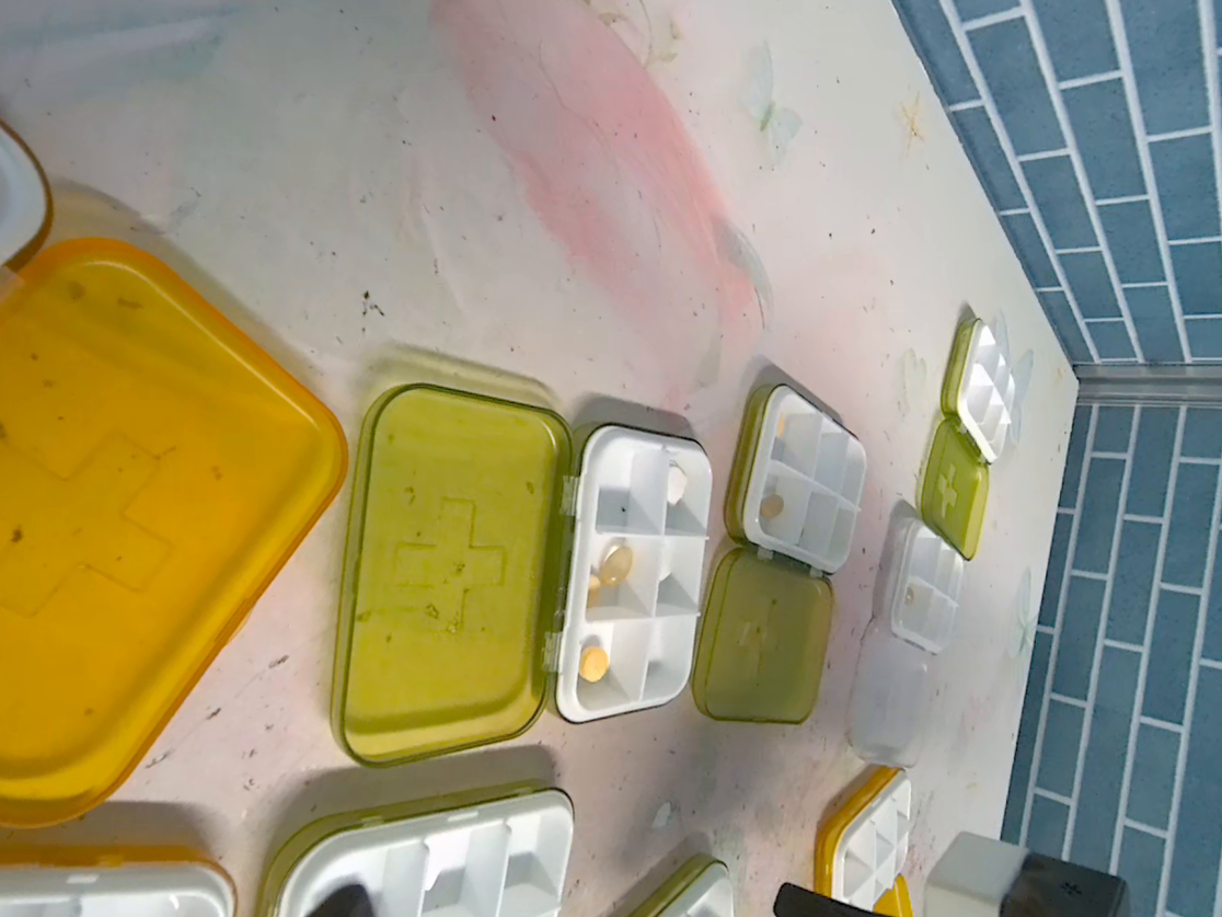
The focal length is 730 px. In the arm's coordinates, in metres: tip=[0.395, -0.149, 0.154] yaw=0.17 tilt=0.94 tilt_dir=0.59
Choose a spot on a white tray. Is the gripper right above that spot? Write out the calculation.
White tray: at (637, 620)
Spot straight below the gripper: (251, 645)
Error right in the picture ≈ 0.115 m
Error up in the picture ≈ -0.020 m (as if seen from straight overhead; perspective puts the point's pixel above the landing spot)
Picture right, in the arm's axes = (cos(yaw), sin(yaw)) = (cos(0.17), sin(0.17)) = (0.986, 0.169)
Picture up, in the arm's axes = (-sin(yaw), cos(yaw)) = (-0.169, 0.986)
Move = error right · picture right + error up · picture up = 0.115 · (0.986, 0.169) + (-0.020) · (-0.169, 0.986) = (0.117, 0.000) m
Target = tip + move = (0.395, -0.149) + (0.117, 0.000) = (0.512, -0.149) m
Length of the move = √(0.117² + 0.000²) = 0.117 m
Lined up (within 0.02 m)? 0.117 ≥ 0.02, so no
